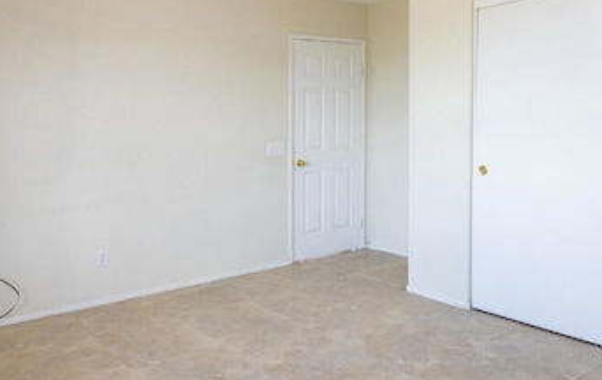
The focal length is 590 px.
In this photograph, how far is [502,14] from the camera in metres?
3.76

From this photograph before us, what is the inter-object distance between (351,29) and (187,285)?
2.92 metres

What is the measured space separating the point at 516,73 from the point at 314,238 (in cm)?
261

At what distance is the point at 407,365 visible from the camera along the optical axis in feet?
10.5

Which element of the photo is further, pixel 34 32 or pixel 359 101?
pixel 359 101

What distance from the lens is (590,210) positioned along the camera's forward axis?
340 cm

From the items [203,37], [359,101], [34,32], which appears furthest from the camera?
[359,101]

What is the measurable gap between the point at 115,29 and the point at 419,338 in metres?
3.04

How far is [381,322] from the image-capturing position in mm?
3885

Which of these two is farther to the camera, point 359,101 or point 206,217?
point 359,101

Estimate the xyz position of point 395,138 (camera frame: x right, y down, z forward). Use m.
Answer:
(0.92, -0.50, 5.79)

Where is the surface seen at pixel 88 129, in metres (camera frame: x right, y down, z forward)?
(-1.52, -0.43, 4.29)

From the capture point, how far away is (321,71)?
18.4ft

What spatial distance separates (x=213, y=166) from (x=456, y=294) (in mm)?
2204

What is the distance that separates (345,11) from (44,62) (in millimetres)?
2884

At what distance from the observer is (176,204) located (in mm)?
4766

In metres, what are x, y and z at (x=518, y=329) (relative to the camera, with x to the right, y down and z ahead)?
(1.37, 0.89, 3.71)

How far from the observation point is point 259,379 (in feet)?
10.0

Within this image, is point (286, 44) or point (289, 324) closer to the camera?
point (289, 324)

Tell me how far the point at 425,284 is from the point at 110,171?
8.18 ft

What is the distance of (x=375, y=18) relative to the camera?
5.90 meters

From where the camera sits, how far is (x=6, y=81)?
3937mm

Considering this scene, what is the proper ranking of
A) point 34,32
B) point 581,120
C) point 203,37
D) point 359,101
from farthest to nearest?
1. point 359,101
2. point 203,37
3. point 34,32
4. point 581,120
